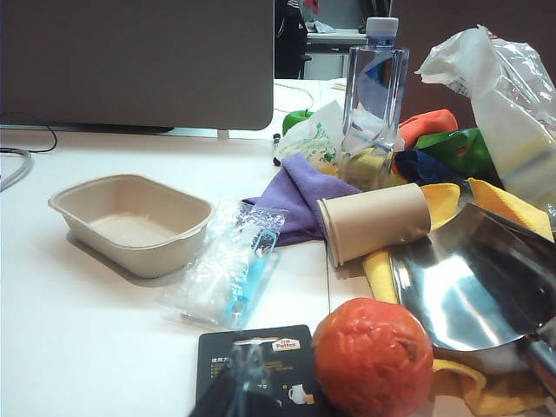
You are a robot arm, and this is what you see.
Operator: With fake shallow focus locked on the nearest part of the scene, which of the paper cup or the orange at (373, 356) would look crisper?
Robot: The orange.
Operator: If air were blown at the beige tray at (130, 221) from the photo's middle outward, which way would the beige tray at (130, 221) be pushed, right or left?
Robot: Left.
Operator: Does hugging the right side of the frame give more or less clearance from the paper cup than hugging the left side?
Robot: Less.
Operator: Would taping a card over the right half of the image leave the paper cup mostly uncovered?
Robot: No.
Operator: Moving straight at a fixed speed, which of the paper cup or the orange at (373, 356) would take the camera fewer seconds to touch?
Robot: The orange.
